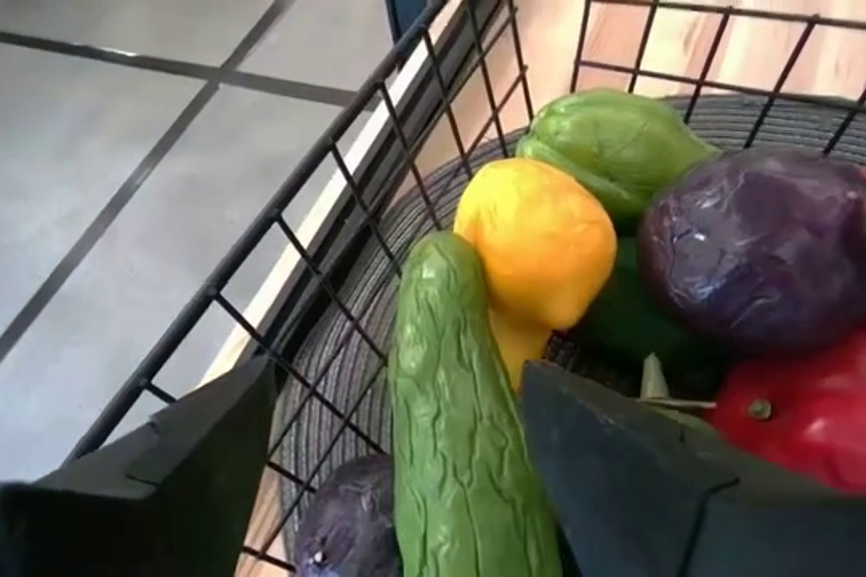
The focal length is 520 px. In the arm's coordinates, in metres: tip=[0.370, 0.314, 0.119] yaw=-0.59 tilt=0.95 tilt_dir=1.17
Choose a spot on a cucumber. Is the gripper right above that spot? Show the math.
Cucumber: at (477, 529)
Going straight down, the gripper lands at: (436, 438)
Gap right in the picture ≈ 0.008 m
Gap up in the picture ≈ -0.024 m
Picture right, in the arm's axes = (cos(yaw), sin(yaw)) = (cos(-0.59), sin(-0.59)) = (0.831, -0.556)
Picture up, in the arm's axes = (-sin(yaw), cos(yaw)) = (0.556, 0.831)
Move = gap right · picture right + gap up · picture up = 0.008 · (0.831, -0.556) + (-0.024) · (0.556, 0.831) = (-0.007, -0.024) m
Target = tip + move = (0.370, 0.314) + (-0.007, -0.024) = (0.363, 0.290) m
Distance to move = √((-0.007)² + (-0.024)²) = 0.025 m
Lined up (within 0.02 m)? 0.025 ≥ 0.02, so no
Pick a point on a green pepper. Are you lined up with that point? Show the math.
Green pepper: at (608, 135)
Going straight down, the gripper lands at: (436, 438)
Gap right in the picture ≈ 0.074 m
Gap up in the picture ≈ 0.116 m
Picture right, in the arm's axes = (cos(yaw), sin(yaw)) = (cos(-0.59), sin(-0.59)) = (0.831, -0.556)
Picture up, in the arm's axes = (-sin(yaw), cos(yaw)) = (0.556, 0.831)
Move = gap right · picture right + gap up · picture up = 0.074 · (0.831, -0.556) + 0.116 · (0.556, 0.831) = (0.126, 0.055) m
Target = tip + move = (0.370, 0.314) + (0.126, 0.055) = (0.496, 0.369) m
Distance to move = √(0.126² + 0.055²) = 0.137 m
Lined up (within 0.02 m)? 0.137 ≥ 0.02, so no
